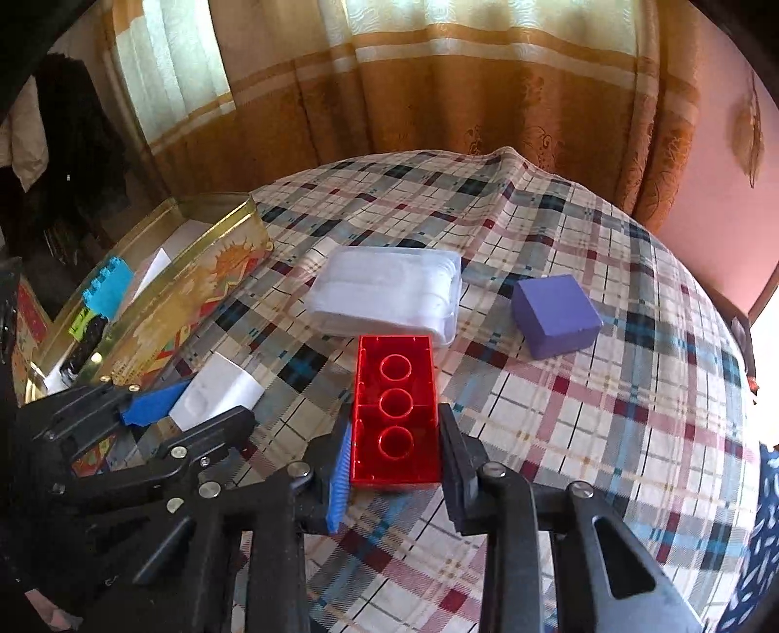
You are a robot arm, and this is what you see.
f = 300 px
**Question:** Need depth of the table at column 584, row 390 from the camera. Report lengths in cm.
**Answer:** 12.2

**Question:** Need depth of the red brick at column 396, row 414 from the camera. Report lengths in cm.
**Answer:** 11.4

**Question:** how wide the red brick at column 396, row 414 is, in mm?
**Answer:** 32

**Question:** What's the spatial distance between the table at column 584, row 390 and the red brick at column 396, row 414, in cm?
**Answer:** 9.2

